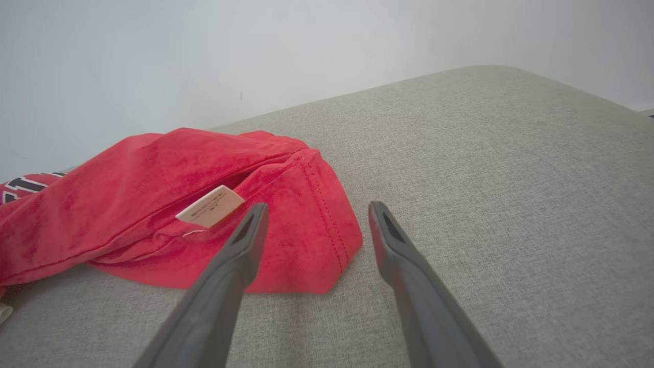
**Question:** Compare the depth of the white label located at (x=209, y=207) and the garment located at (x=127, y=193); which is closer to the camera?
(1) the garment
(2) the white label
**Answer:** (2) the white label

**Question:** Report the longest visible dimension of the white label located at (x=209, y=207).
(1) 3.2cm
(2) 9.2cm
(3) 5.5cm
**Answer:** (1) 3.2cm

